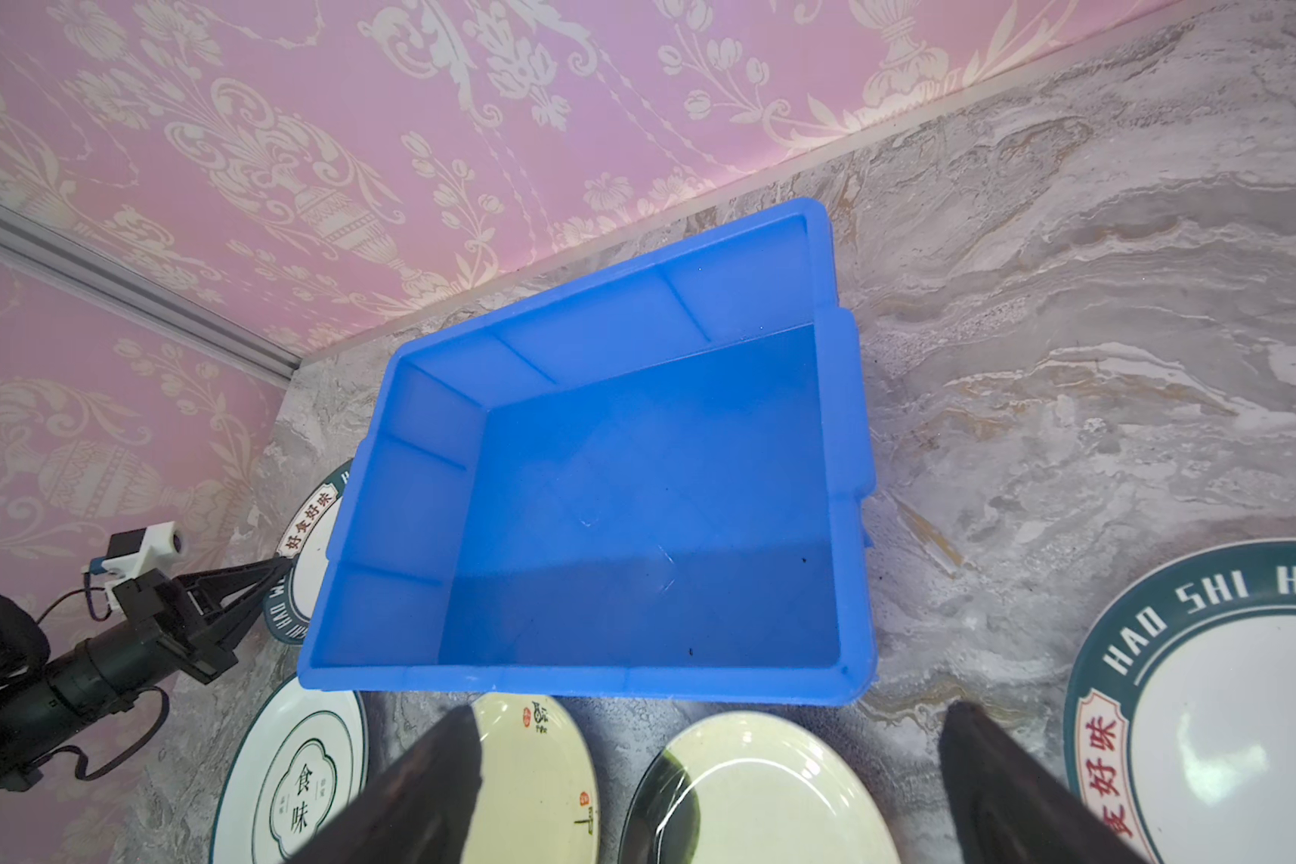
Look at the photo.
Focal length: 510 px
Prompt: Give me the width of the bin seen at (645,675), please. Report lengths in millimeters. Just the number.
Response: 243

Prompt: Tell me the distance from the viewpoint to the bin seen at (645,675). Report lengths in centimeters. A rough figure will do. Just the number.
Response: 23

